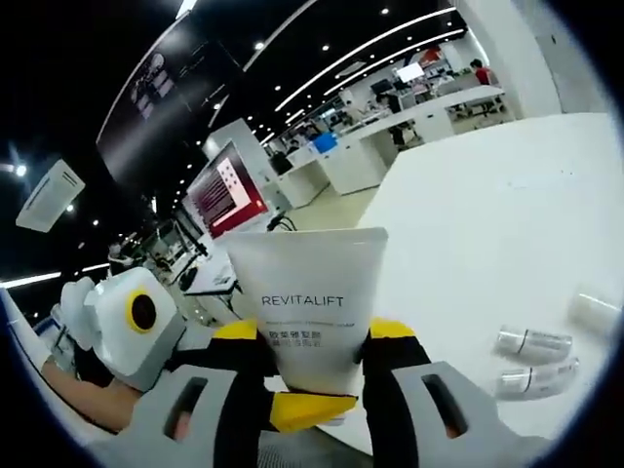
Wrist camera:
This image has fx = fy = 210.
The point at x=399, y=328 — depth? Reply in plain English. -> Around 8.5 centimeters.
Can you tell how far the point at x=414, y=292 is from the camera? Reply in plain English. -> Roughly 32.2 centimeters.
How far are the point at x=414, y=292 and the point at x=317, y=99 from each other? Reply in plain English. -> Straight line: 625.1 centimeters.
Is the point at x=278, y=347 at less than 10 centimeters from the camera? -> yes
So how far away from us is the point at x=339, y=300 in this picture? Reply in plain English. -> Maybe 7.1 centimeters.
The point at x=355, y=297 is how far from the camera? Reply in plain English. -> It's roughly 7.1 centimeters from the lens.
